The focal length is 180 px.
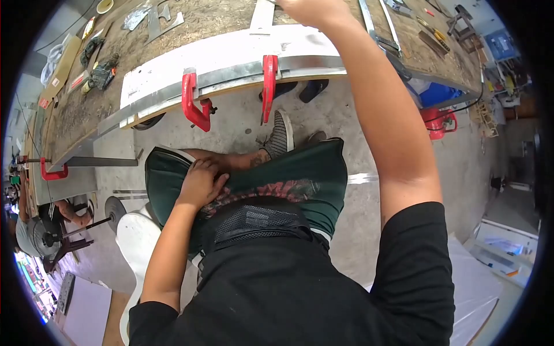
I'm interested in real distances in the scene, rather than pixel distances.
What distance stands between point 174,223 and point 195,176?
11.9 centimetres

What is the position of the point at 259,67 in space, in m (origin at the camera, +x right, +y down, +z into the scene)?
(-0.024, -0.162, 0.232)

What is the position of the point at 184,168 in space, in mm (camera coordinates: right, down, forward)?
(-241, -18, 427)

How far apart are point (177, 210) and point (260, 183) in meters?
0.22

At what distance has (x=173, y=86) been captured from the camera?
22.5 cm

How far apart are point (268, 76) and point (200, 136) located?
0.93m

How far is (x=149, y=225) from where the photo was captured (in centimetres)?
62.6

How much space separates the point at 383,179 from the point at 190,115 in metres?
0.28

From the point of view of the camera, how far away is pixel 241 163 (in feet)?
1.84

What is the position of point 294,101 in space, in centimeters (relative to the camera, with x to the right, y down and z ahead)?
(11.7, -45.7, 102.8)

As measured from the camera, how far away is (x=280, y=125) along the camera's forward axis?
0.60m

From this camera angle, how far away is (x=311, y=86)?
1.02 metres

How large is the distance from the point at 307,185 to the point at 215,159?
0.27 meters

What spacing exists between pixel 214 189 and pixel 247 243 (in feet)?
0.57

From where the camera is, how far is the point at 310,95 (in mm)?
1031

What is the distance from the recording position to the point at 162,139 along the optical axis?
0.99 metres

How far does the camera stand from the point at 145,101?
22.6 cm

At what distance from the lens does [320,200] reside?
453 mm
